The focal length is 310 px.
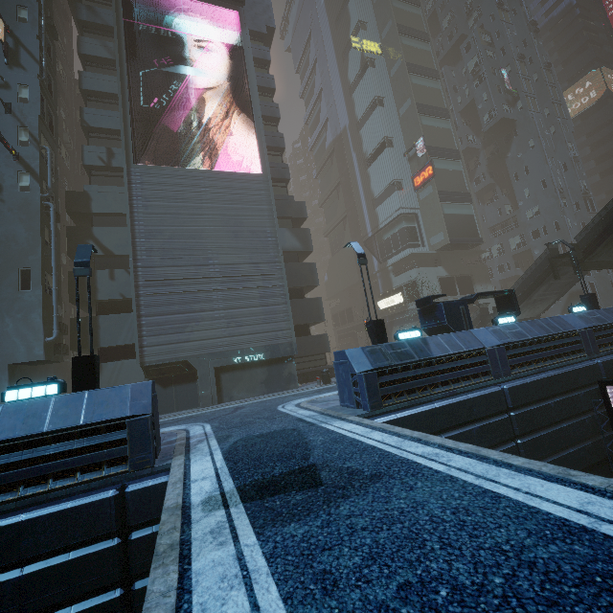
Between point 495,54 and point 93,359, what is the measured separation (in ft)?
206

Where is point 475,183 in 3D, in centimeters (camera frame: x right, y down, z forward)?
(2778, -2023, 5038)

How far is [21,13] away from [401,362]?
3189 centimetres

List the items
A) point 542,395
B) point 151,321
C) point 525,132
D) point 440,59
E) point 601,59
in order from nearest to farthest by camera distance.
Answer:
point 542,395 < point 151,321 < point 525,132 < point 440,59 < point 601,59

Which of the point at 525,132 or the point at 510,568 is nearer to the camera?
the point at 510,568

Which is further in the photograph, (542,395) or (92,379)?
(542,395)

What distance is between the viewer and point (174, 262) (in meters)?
18.7

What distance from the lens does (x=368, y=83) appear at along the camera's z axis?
4122 centimetres

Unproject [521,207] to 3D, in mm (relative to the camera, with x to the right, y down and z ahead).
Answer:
(30803, -14201, 43906)

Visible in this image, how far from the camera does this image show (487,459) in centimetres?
475

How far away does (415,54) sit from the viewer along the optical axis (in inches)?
1598

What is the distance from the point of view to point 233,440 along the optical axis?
8656 millimetres

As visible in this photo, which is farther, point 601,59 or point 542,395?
point 601,59

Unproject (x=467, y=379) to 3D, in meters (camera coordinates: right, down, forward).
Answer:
(5.96, 2.71, 11.32)

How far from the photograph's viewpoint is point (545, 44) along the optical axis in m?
63.0

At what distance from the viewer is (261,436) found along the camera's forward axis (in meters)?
8.55

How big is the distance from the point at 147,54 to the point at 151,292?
126 ft

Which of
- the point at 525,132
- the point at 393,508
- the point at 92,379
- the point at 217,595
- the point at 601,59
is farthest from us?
the point at 601,59

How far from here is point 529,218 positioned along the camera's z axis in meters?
43.2

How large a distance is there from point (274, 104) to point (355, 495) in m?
31.2

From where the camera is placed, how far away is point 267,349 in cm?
1958

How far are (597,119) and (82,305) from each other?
277ft

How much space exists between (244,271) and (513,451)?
16.4 metres
